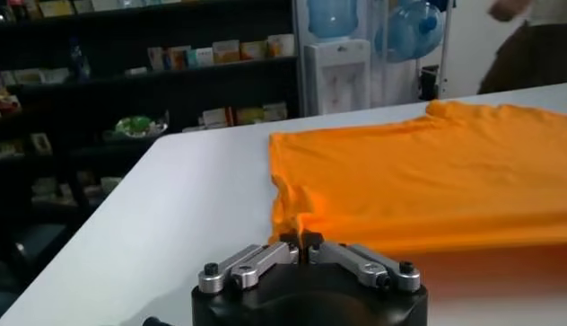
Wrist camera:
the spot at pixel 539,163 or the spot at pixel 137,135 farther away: the spot at pixel 137,135
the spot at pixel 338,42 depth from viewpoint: 1.5 metres
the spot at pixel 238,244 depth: 0.3 metres
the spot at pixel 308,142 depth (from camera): 0.5 metres
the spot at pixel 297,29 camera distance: 1.7 metres
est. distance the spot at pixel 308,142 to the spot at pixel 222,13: 1.5 metres
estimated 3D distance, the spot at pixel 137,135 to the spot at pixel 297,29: 1.1 metres
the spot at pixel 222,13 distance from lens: 1.7 metres
